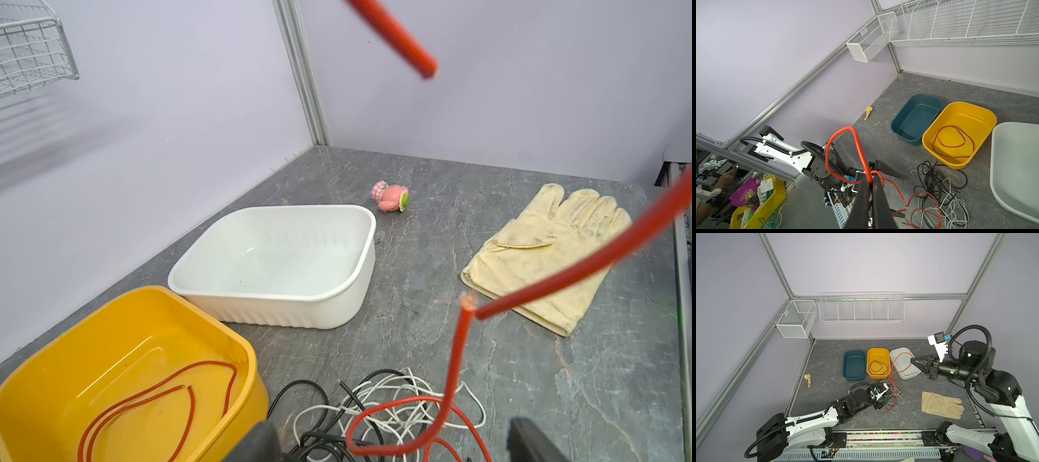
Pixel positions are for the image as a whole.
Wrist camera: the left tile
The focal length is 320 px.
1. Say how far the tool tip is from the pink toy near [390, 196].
43.9 cm
